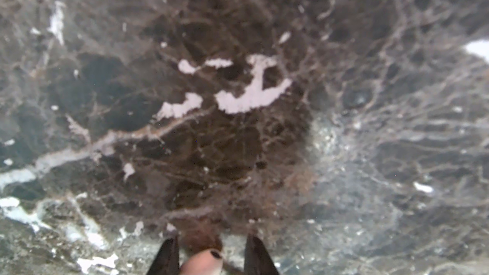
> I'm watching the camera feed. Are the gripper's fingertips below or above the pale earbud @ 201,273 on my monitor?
Above.
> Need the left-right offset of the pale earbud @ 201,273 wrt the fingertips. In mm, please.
Left: 2 millimeters.
